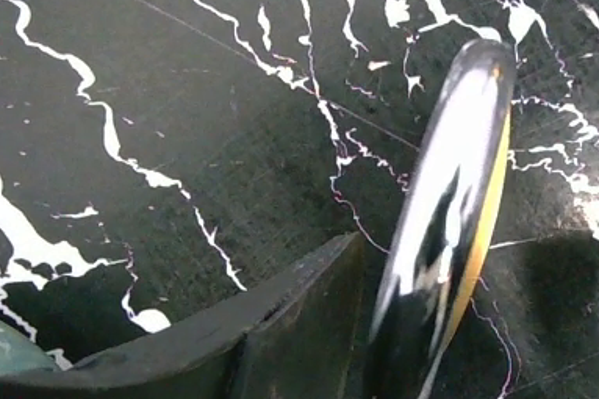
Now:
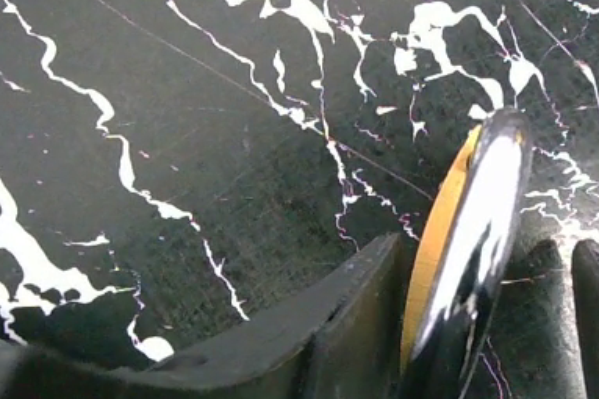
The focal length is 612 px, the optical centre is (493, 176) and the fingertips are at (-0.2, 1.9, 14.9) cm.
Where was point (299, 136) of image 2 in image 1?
[288, 96]
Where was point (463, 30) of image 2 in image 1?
out of view
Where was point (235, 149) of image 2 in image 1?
[222, 112]
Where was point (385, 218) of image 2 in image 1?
[382, 179]
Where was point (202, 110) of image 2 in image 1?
[186, 72]
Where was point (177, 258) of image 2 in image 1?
[168, 228]
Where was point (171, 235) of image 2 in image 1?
[161, 204]
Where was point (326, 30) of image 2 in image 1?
out of view
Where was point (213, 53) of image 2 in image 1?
[194, 11]
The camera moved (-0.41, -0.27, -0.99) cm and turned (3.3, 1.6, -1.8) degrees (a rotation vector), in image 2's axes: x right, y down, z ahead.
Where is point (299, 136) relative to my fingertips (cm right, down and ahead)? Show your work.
Match in image 1: (288, 96)
Lens distortion: small
With the camera's turn undone = (288, 96) rotated by (-3.3, -1.6, 1.8) degrees = (272, 124)
Shift in x = 272 - 299 = -27 px
Pixels from centre = 272 - 493 = -221 px
Depth = (focal length × move right - pixels from centre × move ahead) / shift = (612 × (-0.41) - (-221) × (-0.99)) / (-27) = (-250.92 - 218.79) / (-27) = -469.71 / (-27) = 17.4 cm
Right of the camera = (x - centre x) × depth / focal length = (299 - 493) × 17.4 / 612 = -5.5 cm
Down from the camera = (y - centre y) × depth / focal length = (136 - 176) × 17.4 / 612 = -1.1 cm
From the fingertips = (right, down, depth) - fingertips = (-5.5, -1.1, 17.4) - (-0.2, 1.9, 14.9) = (-5.3, -3.0, 2.5) cm
Between the fingers? no
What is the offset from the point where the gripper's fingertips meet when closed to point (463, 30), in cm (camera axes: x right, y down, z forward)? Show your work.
Match in image 1: out of view, so can't triangulate
Depth ≈ 17.9 cm
Right of the camera = (x - centre x) × depth / focal length = (463 - 493) × 17.9 / 612 = -0.9 cm
Down from the camera = (y - centre y) × depth / focal length = (30 - 176) × 17.9 / 612 = -4.3 cm
From the fingertips = (right, down, depth) - fingertips = (-0.9, -4.3, 17.9) - (-0.2, 1.9, 14.9) = (-0.7, -6.2, 3.0) cm
Between the fingers? no
